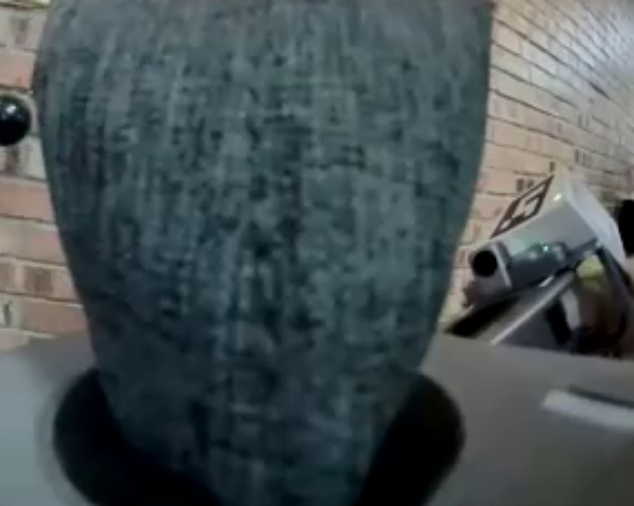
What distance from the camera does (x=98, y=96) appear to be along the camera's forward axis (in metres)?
0.041

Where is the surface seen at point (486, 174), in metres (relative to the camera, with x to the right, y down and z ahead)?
(0.409, -0.166, 0.772)

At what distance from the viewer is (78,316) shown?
0.441 meters

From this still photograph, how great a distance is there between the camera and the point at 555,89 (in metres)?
0.874

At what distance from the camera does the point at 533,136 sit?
849mm

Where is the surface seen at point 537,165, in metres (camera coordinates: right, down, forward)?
(0.639, -0.209, 0.891)

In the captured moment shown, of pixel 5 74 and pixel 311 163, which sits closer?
pixel 311 163

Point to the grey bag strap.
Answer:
[258, 245]

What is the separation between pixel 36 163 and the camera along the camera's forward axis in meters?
0.342

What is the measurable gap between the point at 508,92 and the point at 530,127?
146 millimetres

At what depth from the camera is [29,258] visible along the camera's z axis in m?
0.381

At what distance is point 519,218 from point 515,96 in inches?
29.11

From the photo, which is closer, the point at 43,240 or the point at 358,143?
the point at 358,143

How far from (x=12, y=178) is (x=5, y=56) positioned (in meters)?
0.173

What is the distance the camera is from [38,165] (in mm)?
344

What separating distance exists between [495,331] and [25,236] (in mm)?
526

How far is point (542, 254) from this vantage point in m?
0.208
